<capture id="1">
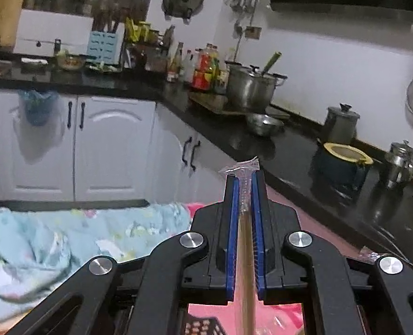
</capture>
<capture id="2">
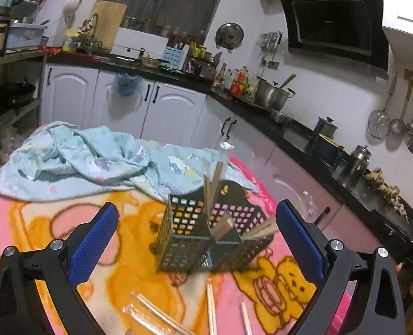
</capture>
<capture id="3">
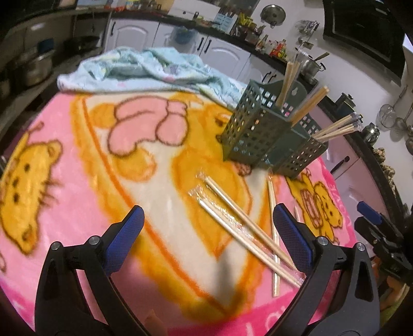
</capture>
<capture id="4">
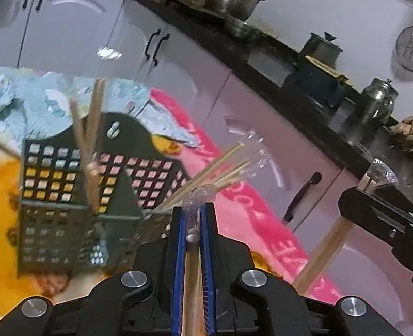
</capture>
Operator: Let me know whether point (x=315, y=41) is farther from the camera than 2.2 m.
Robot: no
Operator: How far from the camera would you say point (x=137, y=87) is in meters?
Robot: 0.73 m
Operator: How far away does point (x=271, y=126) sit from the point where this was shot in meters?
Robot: 0.70 m
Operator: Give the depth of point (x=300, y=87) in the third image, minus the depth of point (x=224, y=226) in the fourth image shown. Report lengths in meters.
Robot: -0.27 m
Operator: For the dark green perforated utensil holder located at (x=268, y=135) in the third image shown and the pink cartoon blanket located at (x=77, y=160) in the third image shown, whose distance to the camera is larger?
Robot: the dark green perforated utensil holder
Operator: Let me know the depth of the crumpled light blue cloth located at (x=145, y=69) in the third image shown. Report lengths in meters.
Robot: 0.32 m
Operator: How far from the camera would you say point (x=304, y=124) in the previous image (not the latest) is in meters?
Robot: 0.28 m
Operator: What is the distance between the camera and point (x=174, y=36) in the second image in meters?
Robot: 1.55 m
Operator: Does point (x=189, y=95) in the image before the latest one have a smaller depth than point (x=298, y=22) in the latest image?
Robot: yes
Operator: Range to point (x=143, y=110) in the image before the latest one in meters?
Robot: 0.26 m
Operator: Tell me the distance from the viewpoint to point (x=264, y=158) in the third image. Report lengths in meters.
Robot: 0.27 m
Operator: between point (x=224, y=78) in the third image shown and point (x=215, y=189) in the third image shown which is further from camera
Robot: point (x=224, y=78) in the third image shown
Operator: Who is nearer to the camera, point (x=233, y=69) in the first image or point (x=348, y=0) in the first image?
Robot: point (x=348, y=0) in the first image
